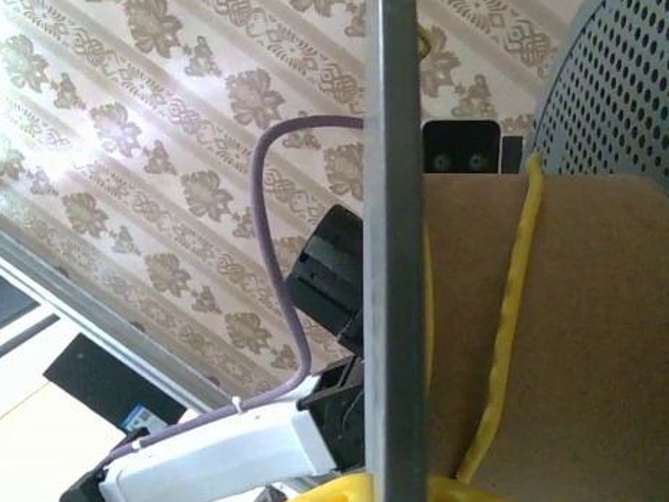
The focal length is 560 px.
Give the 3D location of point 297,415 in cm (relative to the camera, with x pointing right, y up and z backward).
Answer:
(-2.4, -10.8, -36.7)

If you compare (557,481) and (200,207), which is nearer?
(557,481)

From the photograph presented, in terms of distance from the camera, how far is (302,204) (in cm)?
67.3

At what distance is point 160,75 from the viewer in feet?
2.199

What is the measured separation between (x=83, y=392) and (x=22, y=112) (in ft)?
1.422

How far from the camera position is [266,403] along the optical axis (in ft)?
1.336

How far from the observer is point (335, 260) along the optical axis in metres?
0.349

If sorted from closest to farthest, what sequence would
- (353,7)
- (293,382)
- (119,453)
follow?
(293,382) < (119,453) < (353,7)

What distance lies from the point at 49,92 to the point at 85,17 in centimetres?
11.4

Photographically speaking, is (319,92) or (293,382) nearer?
(293,382)

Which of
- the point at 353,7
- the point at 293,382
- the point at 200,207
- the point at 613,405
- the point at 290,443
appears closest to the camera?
the point at 613,405

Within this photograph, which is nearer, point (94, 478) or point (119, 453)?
point (94, 478)

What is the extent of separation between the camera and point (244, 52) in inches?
24.59

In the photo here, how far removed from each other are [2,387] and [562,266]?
13.207 ft

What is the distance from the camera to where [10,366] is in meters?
3.591

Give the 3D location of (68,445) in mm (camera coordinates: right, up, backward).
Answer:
(-1542, -1133, -3316)

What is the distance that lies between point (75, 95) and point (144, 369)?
38.3 cm

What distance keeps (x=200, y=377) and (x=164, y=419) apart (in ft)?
0.438

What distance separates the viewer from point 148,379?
838 millimetres

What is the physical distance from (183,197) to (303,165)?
0.574 ft

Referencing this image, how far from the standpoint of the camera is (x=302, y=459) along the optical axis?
378 mm

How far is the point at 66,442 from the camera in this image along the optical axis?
3.321 m

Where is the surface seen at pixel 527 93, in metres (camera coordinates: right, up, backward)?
(0.189, 0.154, -0.542)
